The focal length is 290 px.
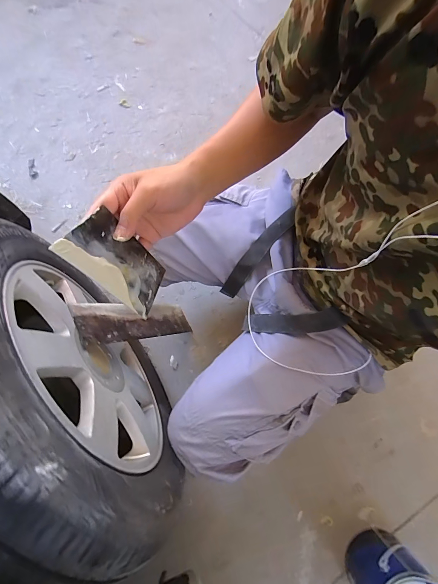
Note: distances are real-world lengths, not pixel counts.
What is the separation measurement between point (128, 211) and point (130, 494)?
1.133ft

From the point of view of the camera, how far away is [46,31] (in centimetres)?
110.1

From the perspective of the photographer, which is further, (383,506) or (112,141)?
(112,141)

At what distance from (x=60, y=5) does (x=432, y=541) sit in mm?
2075

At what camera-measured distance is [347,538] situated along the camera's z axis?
67.5 cm

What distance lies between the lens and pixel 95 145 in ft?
3.205

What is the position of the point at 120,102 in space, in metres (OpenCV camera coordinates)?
(-0.346, -0.667, 1.026)

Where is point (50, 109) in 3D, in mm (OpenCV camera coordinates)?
(-575, -624, 995)

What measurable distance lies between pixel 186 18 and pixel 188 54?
242 mm

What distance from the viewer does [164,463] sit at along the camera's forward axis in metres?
0.498

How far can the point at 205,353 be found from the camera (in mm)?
817

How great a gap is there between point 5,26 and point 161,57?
61.1 centimetres

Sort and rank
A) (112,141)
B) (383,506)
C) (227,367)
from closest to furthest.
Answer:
(227,367), (383,506), (112,141)

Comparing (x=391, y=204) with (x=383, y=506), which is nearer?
(x=391, y=204)

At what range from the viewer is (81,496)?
0.289 meters

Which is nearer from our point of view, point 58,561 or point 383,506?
point 58,561

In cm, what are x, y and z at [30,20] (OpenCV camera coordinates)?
(-71.8, -103.4, 111.1)

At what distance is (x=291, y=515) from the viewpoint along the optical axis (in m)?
0.712

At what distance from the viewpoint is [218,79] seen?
3.310 ft

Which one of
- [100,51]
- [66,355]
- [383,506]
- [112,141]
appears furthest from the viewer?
[100,51]

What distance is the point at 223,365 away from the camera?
56.3 cm

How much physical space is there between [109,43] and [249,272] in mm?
1156

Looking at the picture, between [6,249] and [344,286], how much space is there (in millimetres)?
483
